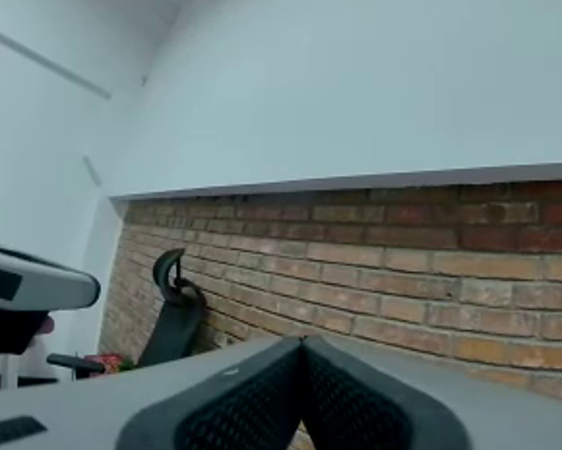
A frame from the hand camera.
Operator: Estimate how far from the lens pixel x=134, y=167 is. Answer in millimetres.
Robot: Roughly 1680 mm
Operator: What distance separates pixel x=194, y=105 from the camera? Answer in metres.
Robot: Roughly 1.351 m
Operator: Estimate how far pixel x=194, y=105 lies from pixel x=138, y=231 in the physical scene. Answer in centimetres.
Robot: Roughly 87.4 cm
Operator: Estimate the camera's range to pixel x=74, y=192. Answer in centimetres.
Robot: Roughly 179.5 cm
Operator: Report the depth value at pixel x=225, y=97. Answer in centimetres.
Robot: Roughly 116.8 cm
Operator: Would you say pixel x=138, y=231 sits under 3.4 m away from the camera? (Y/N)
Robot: Y
